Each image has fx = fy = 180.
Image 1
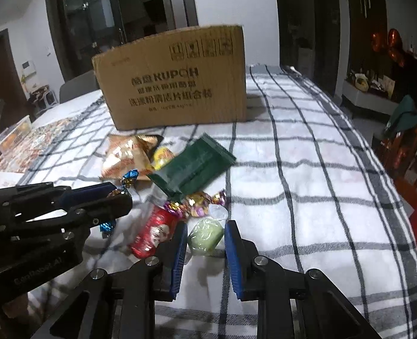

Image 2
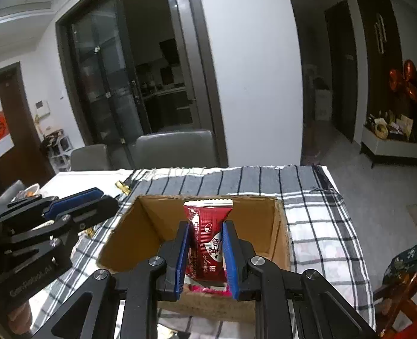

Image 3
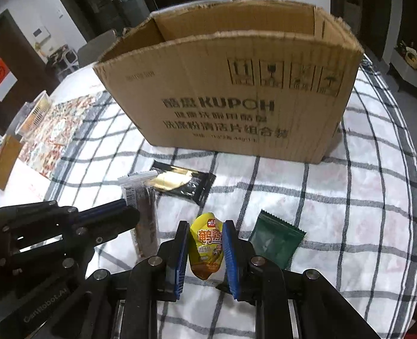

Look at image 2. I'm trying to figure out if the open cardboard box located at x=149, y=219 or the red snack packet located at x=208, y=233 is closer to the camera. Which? The red snack packet.
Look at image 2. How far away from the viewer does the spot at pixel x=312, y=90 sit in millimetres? ~2726 mm.
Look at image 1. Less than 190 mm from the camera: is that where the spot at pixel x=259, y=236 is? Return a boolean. True
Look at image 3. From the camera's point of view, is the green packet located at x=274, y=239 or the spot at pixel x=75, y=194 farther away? The spot at pixel x=75, y=194.
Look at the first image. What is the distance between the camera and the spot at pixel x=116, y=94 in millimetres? ~256 mm.
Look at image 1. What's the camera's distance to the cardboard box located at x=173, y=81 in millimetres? ~237 mm.
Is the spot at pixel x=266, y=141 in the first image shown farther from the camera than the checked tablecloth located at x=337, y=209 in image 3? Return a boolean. True
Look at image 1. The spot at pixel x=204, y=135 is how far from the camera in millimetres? ~223 mm.
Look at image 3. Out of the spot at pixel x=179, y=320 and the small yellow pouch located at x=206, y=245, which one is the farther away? The spot at pixel x=179, y=320.
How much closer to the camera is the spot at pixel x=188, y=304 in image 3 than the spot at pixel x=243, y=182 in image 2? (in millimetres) 389 mm.
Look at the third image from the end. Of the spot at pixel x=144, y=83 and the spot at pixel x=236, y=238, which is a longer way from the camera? The spot at pixel x=144, y=83.
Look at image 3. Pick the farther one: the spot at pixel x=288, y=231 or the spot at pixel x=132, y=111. The spot at pixel x=132, y=111.
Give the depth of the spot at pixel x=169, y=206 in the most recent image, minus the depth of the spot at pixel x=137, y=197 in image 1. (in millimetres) 28 mm.
